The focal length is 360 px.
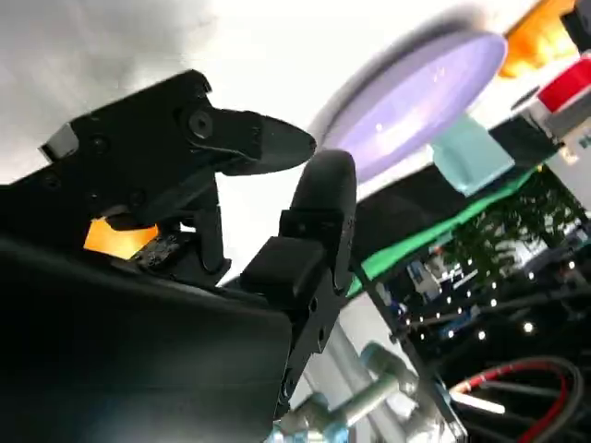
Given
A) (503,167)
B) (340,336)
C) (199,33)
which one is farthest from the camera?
(340,336)

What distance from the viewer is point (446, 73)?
31.8 centimetres

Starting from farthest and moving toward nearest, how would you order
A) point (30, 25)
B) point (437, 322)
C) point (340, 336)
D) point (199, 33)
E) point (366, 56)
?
point (437, 322), point (340, 336), point (366, 56), point (199, 33), point (30, 25)

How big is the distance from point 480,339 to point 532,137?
15.798 ft

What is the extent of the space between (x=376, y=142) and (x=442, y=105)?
0.079 metres

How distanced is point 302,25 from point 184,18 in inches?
2.58

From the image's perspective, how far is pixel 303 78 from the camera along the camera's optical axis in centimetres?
22.6

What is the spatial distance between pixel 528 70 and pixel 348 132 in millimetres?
225

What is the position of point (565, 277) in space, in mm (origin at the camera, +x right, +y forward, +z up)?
(3442, 4571, -671)

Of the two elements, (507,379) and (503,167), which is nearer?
(503,167)

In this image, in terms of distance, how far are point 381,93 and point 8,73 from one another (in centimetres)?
20.8

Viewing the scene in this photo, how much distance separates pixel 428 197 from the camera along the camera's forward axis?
1009 millimetres

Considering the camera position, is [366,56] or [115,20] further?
[366,56]

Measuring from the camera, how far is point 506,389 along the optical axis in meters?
4.590

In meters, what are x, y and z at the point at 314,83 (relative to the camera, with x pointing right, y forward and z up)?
(0.012, 0.237, 0.093)

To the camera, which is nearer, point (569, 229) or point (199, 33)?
point (199, 33)

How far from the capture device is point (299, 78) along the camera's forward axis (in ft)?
0.734

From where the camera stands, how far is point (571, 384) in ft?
12.790

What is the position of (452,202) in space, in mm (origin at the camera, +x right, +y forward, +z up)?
(438, 1008, 63)

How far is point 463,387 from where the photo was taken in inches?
198.66

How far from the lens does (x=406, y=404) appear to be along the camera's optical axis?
5.379 ft

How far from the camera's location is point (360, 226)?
98.4 cm

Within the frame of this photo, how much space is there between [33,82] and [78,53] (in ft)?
0.066
